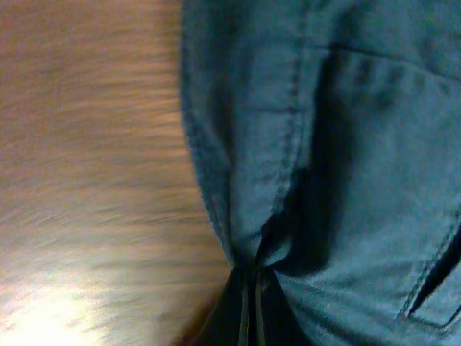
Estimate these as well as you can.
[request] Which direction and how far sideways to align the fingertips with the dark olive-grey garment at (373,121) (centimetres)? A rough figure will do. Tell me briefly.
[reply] That's 4 cm to the right.
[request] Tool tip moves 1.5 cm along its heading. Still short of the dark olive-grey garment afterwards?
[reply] yes
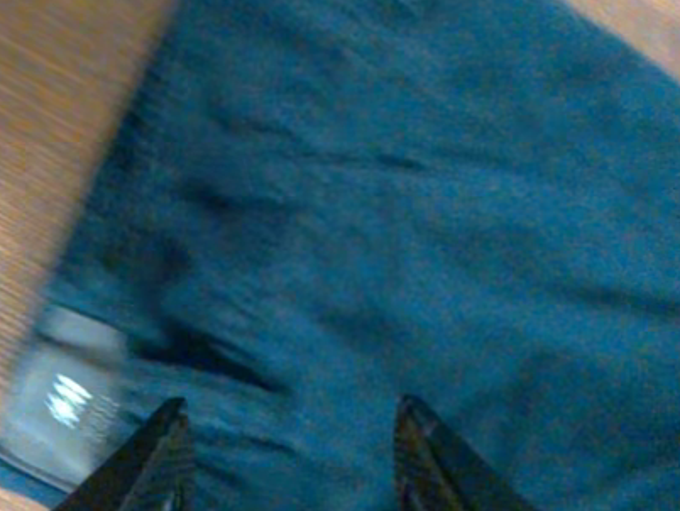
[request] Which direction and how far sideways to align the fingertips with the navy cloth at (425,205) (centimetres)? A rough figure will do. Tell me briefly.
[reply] That's 5 cm to the right.
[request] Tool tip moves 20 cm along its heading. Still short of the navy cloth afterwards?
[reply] no
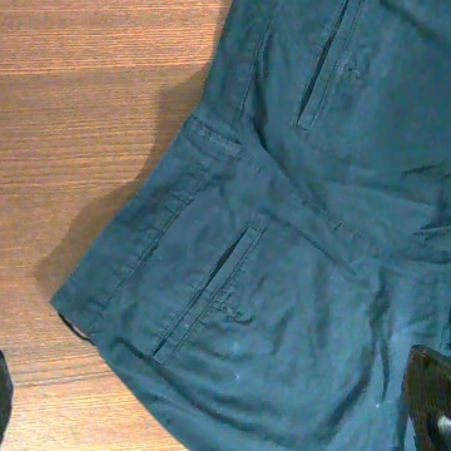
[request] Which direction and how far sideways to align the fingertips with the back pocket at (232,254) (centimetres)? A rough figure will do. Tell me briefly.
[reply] That's 2 cm to the right.
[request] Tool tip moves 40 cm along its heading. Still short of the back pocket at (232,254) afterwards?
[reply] no
